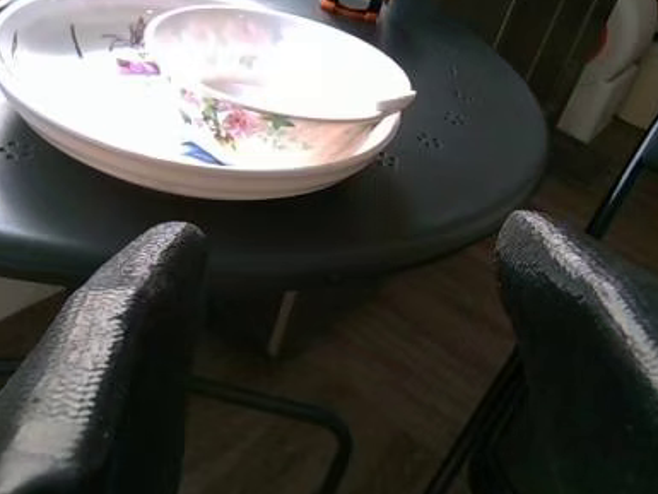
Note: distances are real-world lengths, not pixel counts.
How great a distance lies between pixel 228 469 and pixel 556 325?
3.248 feet

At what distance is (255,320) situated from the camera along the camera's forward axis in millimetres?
1129

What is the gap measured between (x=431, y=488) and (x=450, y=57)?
490 millimetres

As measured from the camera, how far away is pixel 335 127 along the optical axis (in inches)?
12.16

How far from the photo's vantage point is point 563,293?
0.08 m

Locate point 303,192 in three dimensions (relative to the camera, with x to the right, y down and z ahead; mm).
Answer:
(-12, -26, 327)

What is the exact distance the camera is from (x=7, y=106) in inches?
13.79

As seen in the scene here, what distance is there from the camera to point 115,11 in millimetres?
425

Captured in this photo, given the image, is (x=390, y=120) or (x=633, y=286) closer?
(x=633, y=286)

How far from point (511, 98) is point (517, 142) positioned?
86 mm

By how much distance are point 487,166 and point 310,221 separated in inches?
5.93

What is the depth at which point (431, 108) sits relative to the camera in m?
0.50

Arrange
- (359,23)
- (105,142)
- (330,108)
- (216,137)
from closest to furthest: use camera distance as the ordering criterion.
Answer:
(105,142), (216,137), (330,108), (359,23)

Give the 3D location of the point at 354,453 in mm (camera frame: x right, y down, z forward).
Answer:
(38, 316, 1093)

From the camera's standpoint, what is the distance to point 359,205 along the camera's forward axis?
365mm

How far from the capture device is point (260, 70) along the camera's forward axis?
401mm

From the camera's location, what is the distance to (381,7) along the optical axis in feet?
2.25

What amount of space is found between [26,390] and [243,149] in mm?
264

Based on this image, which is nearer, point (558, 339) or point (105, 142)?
point (558, 339)

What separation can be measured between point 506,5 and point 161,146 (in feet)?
2.81

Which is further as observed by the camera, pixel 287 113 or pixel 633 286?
pixel 287 113

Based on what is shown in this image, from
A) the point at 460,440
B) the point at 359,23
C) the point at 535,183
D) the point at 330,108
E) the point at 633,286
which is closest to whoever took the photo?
the point at 633,286

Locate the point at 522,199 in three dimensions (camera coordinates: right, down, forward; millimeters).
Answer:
(116, -29, 424)
